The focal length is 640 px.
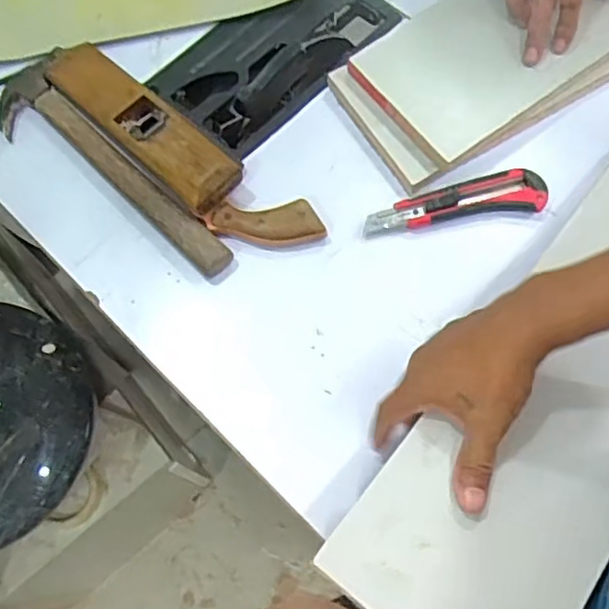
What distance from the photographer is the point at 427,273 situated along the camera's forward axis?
59.5 centimetres

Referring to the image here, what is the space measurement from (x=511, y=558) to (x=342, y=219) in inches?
12.83

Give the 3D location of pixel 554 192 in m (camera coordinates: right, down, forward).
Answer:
(0.238, -0.107, 0.613)

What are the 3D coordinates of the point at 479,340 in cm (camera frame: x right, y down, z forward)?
(11.6, 2.4, 42.5)

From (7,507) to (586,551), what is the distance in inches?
22.20

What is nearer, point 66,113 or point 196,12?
point 66,113

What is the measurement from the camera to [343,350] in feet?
1.868

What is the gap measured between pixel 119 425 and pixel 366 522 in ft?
1.540

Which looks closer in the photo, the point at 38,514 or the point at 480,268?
the point at 480,268

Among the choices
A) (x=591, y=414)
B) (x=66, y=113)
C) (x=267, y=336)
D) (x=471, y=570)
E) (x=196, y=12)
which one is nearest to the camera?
(x=471, y=570)

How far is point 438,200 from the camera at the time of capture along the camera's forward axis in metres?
0.593

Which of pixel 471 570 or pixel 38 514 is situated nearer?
pixel 471 570

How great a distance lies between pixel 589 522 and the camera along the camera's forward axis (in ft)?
1.423

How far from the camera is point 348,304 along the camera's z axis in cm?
58.7

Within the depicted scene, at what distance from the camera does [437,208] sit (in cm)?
59.4

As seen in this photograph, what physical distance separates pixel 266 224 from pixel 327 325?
10.9cm

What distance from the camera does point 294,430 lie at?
1.790 ft

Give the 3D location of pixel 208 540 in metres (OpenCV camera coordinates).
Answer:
(-0.192, 0.472, 1.286)

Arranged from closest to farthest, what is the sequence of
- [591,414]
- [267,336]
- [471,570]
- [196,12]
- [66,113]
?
[471,570] < [591,414] < [267,336] < [66,113] < [196,12]

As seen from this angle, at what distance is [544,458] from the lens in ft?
1.497

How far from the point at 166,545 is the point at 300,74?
98.0 centimetres

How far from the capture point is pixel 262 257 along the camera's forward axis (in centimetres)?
60.3

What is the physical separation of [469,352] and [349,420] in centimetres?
15.4
